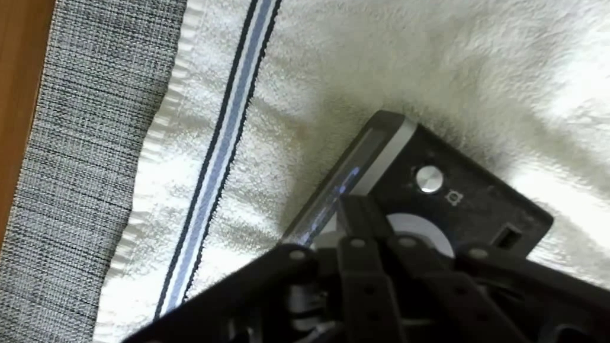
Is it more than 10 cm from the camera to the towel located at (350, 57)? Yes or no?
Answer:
yes
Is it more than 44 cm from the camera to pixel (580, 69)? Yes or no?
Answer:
no
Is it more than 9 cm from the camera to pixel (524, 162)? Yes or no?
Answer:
yes
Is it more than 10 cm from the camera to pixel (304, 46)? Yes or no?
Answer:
yes
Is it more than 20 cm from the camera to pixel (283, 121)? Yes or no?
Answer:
yes
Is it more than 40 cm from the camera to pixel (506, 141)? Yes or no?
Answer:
no
